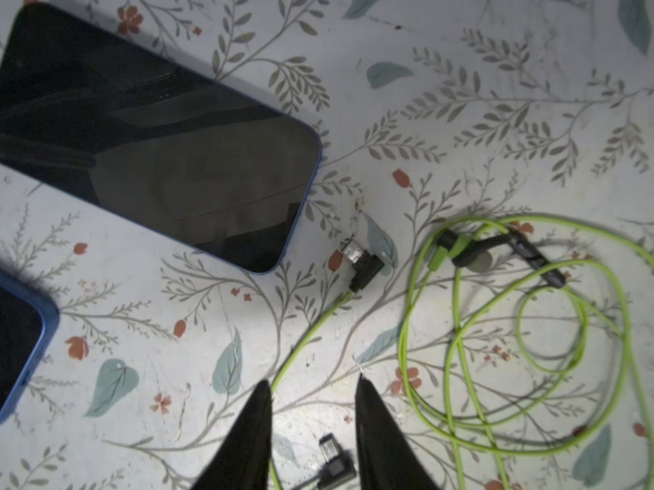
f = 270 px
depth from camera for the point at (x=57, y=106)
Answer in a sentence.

The image puts the point at (x=57, y=106) at a depth of 0.120m.

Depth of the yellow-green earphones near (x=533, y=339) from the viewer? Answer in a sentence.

The camera sees the yellow-green earphones near (x=533, y=339) at a depth of 0.145m.

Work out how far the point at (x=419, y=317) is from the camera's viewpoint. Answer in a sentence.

The camera's distance to the point at (x=419, y=317) comes out to 0.142m.

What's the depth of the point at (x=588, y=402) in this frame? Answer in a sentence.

The distance from the camera to the point at (x=588, y=402) is 0.149m.

